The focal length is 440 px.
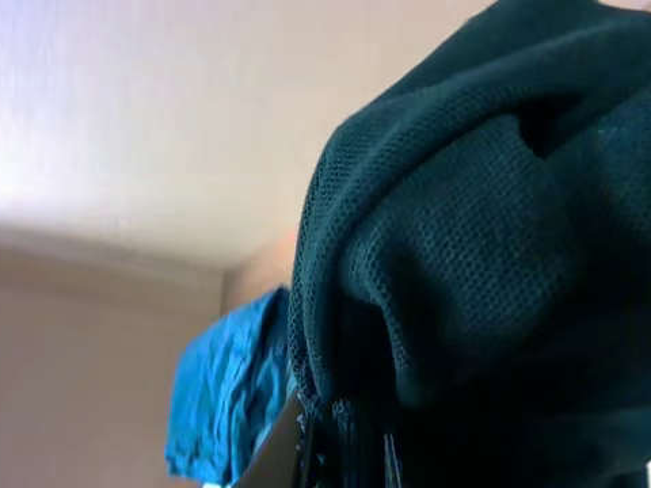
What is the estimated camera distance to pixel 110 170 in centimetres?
61.2

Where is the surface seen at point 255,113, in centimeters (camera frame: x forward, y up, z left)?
(47.5, 14.0, 7.3)

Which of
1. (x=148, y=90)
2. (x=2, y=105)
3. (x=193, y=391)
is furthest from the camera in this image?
(x=193, y=391)

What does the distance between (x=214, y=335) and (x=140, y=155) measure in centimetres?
28.0

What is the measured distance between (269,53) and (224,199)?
328mm

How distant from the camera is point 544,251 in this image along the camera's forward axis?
0.070 metres

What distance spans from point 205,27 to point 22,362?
748 millimetres

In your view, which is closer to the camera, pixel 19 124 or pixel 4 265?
pixel 19 124

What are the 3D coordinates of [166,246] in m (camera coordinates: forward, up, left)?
(0.909, -0.004, 0.319)

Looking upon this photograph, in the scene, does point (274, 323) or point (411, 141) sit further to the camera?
point (274, 323)

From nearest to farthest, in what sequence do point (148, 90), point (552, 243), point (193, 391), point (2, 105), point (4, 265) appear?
point (552, 243) < point (148, 90) < point (2, 105) < point (193, 391) < point (4, 265)

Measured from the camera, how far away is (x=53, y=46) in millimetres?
399

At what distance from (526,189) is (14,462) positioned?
98.6 cm

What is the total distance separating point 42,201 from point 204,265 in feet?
1.215

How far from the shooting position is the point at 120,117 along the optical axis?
1.618 feet

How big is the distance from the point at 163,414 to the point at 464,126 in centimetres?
98.4

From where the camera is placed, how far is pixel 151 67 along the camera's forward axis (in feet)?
1.361

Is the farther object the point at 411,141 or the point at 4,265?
the point at 4,265

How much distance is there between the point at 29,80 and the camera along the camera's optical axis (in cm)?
44.3

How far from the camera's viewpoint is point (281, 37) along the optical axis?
1.219ft

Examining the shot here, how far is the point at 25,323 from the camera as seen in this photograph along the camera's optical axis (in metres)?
0.841

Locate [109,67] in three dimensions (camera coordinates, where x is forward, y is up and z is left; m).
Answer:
(0.418, 0.164, 0.199)

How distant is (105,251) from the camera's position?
0.931 m
